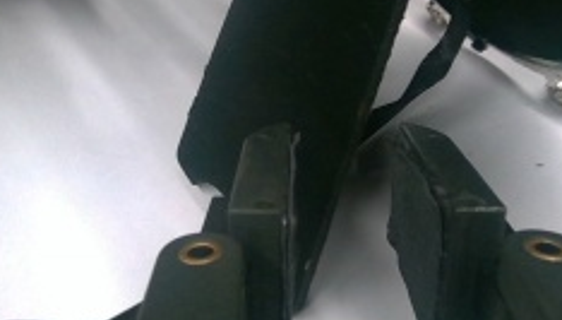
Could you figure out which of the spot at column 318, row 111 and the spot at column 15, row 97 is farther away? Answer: spot at column 15, row 97
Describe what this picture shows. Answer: Two dark gripper jaws with brass-coloured rings are in front of a long, flat black object on a white surface, with part of another dark object in the top right corner.
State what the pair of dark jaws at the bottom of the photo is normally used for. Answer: They are used for gripping and holding objects.
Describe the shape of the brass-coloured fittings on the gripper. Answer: Round, like small rings
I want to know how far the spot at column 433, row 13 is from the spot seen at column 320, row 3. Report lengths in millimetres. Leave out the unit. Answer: 103
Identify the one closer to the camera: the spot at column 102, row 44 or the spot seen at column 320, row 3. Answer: spot seen at column 320, row 3
